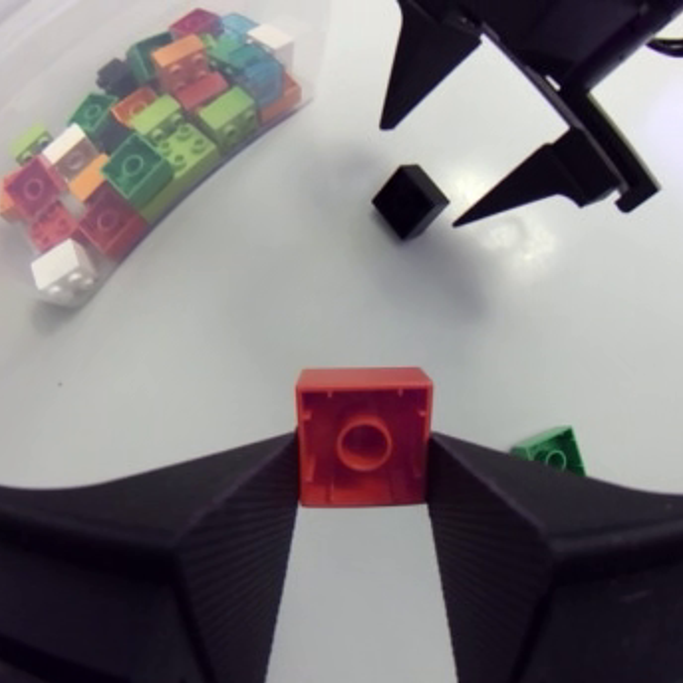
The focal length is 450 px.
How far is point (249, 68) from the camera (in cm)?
20.9
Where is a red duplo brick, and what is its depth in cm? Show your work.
Pixel: (366, 406)
Endpoints: (298, 436), (427, 436)
Size in the image = 427 - 298 = 129 px
True size: about 3.0 cm
Depth = focal length * true size / size in the image = 450 * 3.0 / 129 = 10.5 cm
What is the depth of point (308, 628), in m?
0.210
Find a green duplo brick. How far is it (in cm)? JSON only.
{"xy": [136, 169], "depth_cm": 20.0}
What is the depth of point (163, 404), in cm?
23.5
